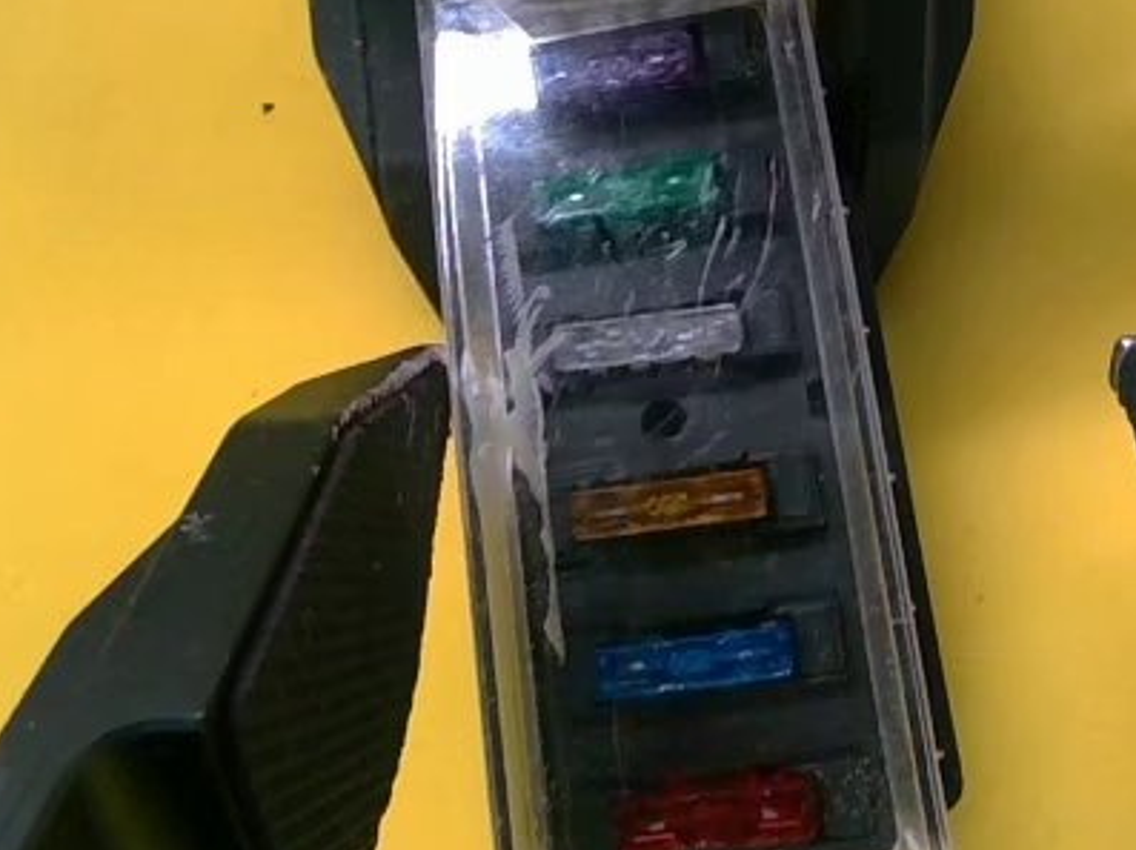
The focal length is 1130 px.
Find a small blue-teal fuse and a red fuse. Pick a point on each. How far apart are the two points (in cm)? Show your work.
Small blue-teal fuse: at (753, 656), depth ~ 10.9 cm
Red fuse: at (739, 814), depth ~ 10.7 cm
Offset in the image plane ~ 1.5 cm
Depth offset = 10.9 - 10.7 = 0.2 cm
Total distance = sqrt(offset in the image plane**2 + depth offset**2) = sqrt(1.5**2 + 0.2**2) = 1.5 cm
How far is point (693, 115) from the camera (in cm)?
12.1
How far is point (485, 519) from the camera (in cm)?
11.3
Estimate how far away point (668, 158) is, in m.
0.120
